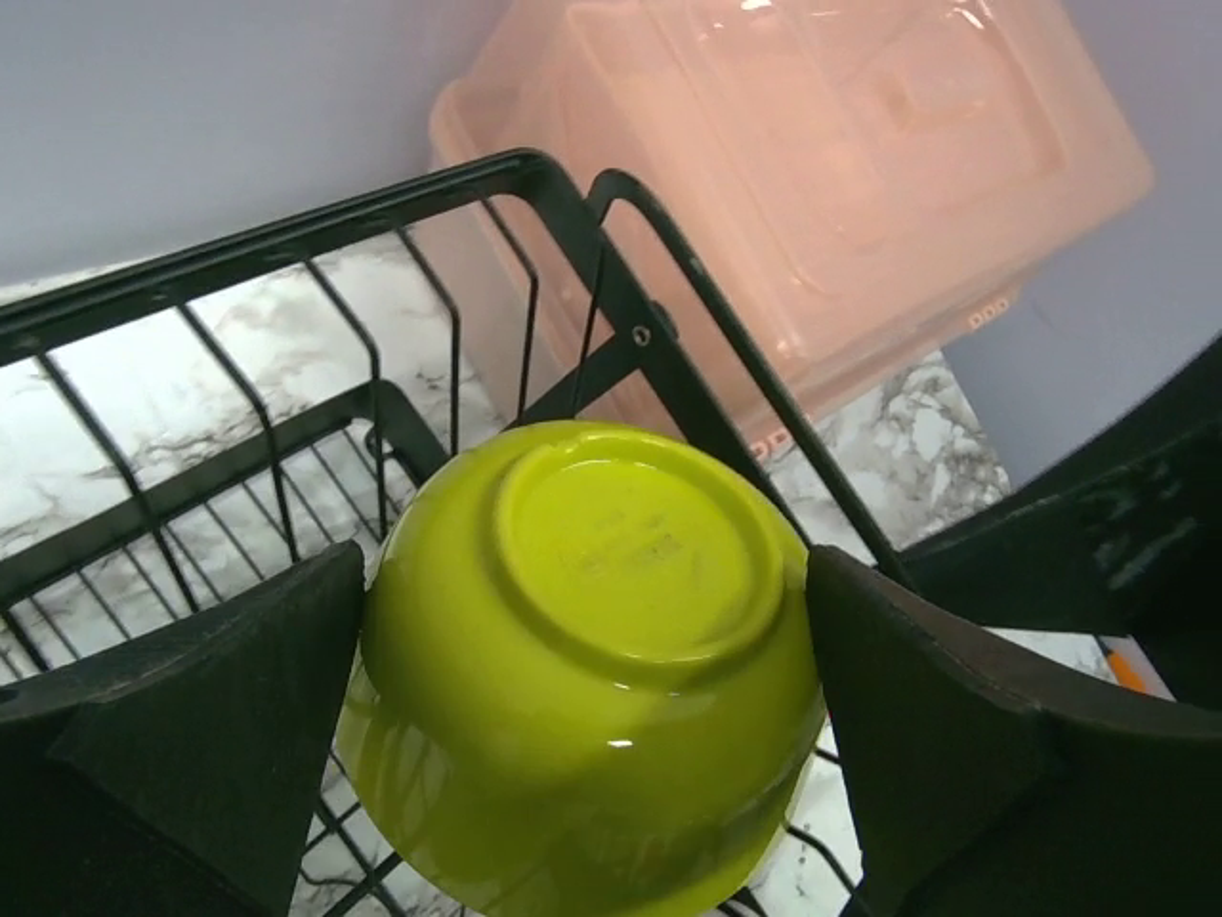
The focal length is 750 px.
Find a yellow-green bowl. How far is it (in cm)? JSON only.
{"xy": [583, 717], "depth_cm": 11.3}
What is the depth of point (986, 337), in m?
0.674
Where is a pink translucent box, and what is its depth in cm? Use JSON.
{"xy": [867, 163], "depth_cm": 32.5}
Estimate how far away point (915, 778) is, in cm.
9.4
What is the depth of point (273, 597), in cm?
11.2
